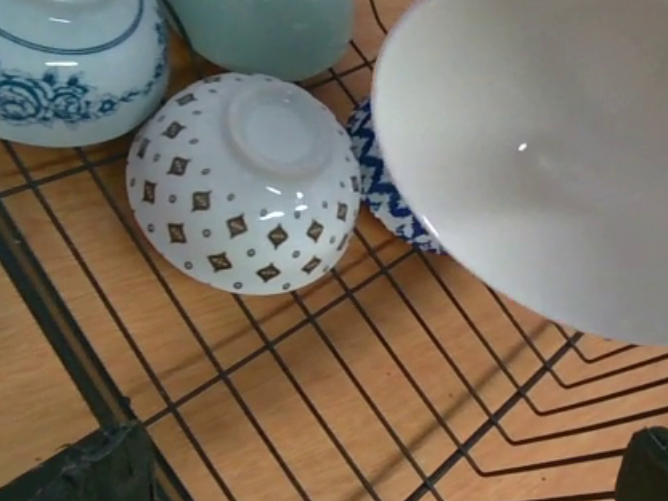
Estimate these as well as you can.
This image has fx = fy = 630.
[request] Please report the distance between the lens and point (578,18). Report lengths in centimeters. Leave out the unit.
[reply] 13.7
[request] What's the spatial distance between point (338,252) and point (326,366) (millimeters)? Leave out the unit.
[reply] 61
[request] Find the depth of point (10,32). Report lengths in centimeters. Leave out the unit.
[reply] 26.0
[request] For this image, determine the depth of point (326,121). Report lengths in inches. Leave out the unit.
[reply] 12.0
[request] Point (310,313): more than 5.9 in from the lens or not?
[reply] Yes.
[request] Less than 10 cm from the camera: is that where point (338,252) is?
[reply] No.
